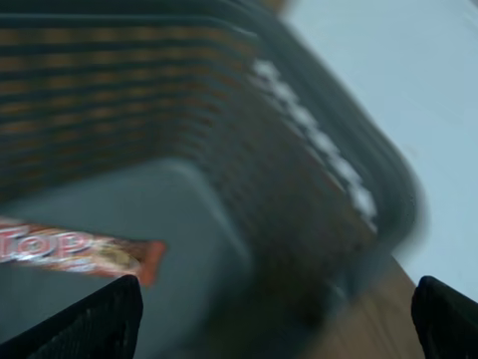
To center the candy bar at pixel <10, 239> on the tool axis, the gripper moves 27 centimeters left and 12 centimeters down.
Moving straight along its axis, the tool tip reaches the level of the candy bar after 19 centimeters.
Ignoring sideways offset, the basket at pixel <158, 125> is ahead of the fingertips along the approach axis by 32 centimeters.
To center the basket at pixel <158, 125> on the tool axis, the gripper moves 14 centimeters left and 4 centimeters down.
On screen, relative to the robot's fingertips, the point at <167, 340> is lower.
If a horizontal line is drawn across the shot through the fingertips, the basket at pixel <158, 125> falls above it.
